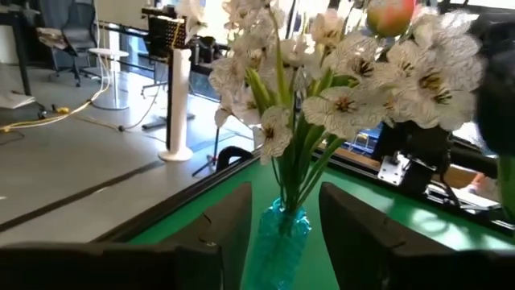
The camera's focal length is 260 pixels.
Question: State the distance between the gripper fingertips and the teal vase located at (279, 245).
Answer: 7.0 inches

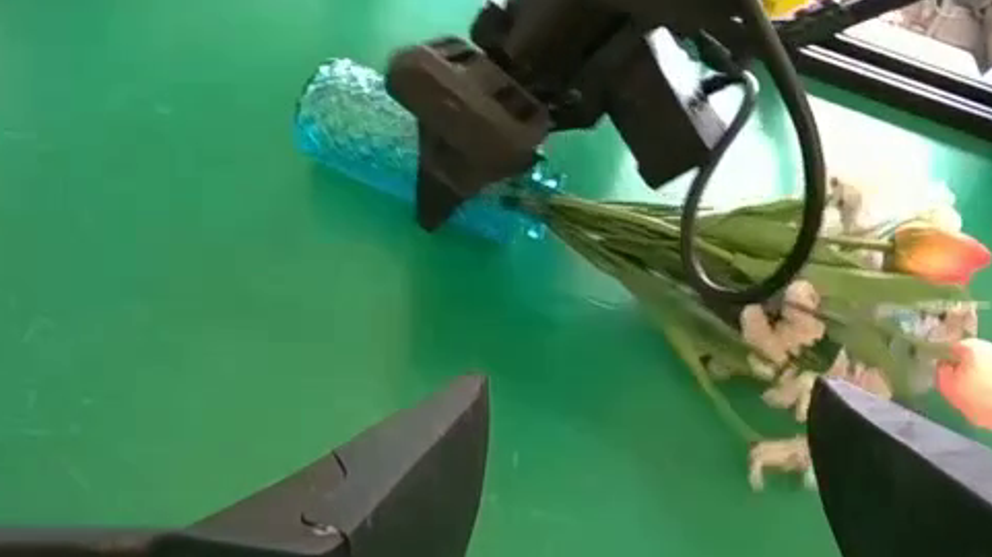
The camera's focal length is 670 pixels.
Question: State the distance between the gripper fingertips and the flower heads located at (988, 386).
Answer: 10.4 inches

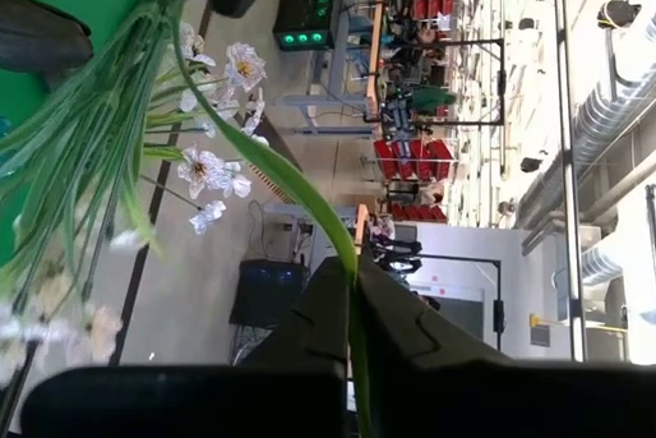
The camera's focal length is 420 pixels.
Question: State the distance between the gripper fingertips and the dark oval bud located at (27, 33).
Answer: 6.4 inches

